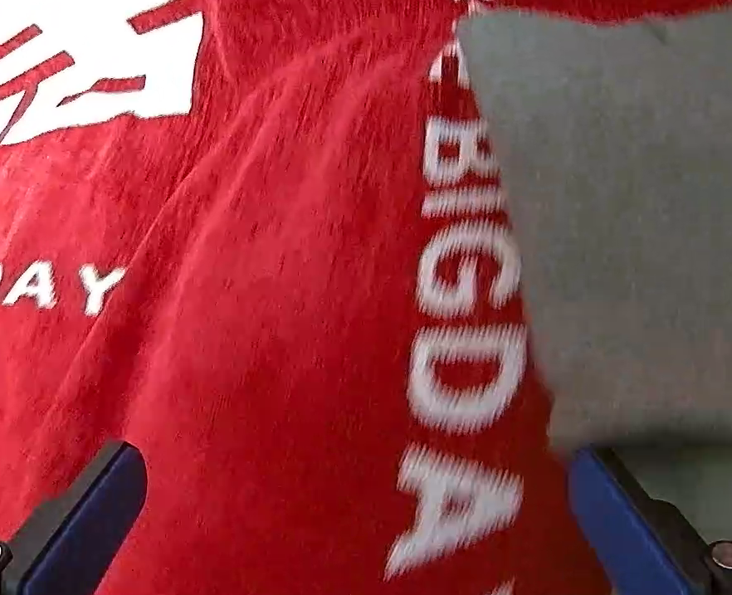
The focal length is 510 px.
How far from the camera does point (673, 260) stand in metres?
0.116

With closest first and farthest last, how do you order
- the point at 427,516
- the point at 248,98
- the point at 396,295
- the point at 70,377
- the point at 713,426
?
the point at 713,426 → the point at 427,516 → the point at 396,295 → the point at 70,377 → the point at 248,98

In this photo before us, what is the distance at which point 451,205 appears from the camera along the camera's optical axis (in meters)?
0.167

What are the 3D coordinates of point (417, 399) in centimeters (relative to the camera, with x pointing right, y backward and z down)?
(1.5, -14.2, 2.9)

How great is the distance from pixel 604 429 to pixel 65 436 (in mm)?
202

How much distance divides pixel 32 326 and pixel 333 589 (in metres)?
0.188

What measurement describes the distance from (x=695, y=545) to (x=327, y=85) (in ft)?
0.719

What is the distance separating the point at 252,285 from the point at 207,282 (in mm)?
24

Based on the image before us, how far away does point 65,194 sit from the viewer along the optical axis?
0.814 ft

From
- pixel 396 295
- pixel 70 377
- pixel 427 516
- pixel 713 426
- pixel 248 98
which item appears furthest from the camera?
pixel 248 98

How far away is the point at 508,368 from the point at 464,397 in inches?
0.58

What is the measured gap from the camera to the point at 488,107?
0.156 meters

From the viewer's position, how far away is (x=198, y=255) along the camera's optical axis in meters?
0.206

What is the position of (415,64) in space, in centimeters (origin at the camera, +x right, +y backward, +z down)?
(2.1, -20.2, -9.9)

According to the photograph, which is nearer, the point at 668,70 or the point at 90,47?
the point at 668,70

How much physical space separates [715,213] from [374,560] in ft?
0.440

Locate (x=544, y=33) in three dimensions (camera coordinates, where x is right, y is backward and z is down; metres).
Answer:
(0.066, -0.162, -0.096)

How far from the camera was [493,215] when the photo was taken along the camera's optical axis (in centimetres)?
16.1

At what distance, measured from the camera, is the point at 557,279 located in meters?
0.127

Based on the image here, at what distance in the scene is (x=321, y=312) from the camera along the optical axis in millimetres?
167

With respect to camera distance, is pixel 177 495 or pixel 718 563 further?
pixel 177 495

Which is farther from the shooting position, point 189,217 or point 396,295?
point 189,217

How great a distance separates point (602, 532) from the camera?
8.9 cm
